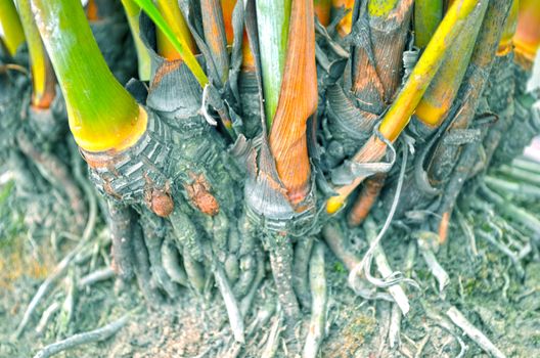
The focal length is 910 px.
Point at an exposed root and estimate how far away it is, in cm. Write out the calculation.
Location: (284, 283)
Edges: (276, 233), (295, 352)
Size in pixels = √((295 - 276)² + (352 - 233)²) = 121 px
Physical size ≈ 12.0 cm
Distance = focal length × physical size / size in pixels = 910 × 12.0 / 121 = 90.2 cm
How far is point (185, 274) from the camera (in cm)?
96.0
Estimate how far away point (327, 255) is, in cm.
96.3
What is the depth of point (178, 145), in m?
0.848
